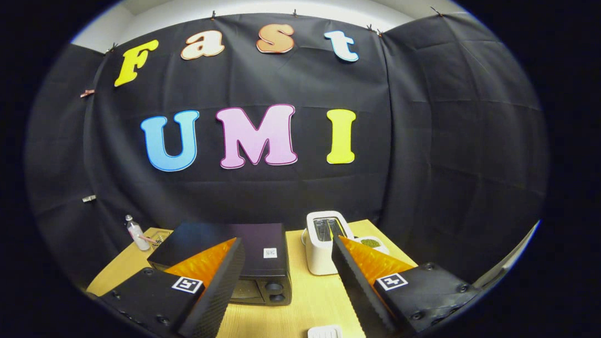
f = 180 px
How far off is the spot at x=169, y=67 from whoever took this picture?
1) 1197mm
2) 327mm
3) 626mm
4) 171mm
3
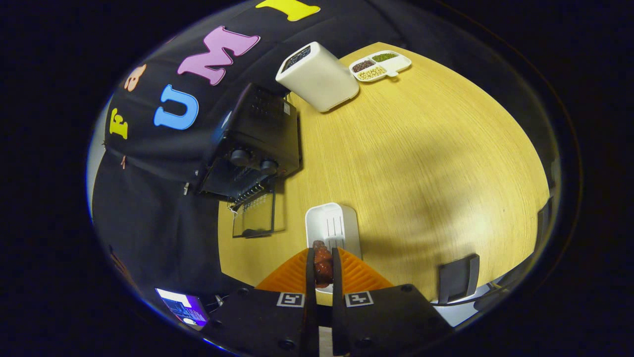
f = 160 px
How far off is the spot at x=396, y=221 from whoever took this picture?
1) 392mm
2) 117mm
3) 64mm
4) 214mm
4
